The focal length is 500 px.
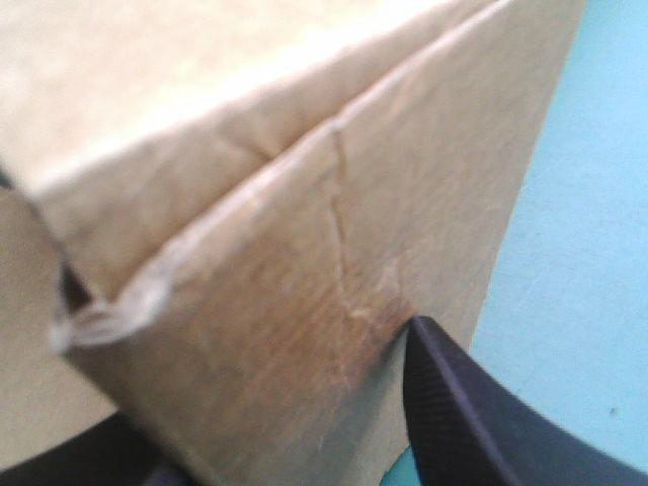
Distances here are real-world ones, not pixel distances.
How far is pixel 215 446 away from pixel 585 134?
279 mm

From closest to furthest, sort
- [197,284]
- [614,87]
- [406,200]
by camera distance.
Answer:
[197,284], [406,200], [614,87]

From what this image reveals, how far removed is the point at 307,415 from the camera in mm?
94

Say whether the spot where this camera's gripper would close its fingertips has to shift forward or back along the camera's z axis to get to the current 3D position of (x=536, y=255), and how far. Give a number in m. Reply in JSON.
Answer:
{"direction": "forward", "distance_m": 0.122}

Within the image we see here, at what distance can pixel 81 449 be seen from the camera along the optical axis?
66 millimetres

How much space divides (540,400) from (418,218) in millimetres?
154

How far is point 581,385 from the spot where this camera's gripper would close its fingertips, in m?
0.141

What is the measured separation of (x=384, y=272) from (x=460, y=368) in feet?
0.074

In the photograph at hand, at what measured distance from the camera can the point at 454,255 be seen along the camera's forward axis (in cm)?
12.0

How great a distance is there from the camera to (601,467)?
64mm

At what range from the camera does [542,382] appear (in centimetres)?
21.1

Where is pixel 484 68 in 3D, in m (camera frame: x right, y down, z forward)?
(0.028, -0.026, 0.086)

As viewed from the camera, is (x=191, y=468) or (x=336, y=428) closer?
(x=191, y=468)

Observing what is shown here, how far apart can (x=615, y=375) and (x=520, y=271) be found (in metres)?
0.057

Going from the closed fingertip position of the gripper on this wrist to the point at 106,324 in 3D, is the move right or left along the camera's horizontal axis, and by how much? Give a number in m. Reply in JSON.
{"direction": "left", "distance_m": 0.023}

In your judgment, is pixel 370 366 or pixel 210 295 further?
pixel 370 366

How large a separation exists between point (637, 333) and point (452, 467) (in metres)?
0.176

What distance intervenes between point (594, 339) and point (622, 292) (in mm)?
28

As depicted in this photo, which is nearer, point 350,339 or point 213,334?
point 213,334

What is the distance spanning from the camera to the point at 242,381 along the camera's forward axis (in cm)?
7.0

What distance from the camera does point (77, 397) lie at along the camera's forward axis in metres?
0.238

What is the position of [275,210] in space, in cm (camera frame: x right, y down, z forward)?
(-0.6, -0.1, 6.0)

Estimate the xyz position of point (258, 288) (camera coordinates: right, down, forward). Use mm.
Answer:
(-8, 9, 64)

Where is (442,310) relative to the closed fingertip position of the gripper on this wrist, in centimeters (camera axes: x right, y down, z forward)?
(3.1, -0.7, 1.4)

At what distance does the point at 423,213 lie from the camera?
9.4cm

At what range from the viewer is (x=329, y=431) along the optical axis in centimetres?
10.9

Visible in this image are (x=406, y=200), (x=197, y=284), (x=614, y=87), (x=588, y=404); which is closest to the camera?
(x=197, y=284)
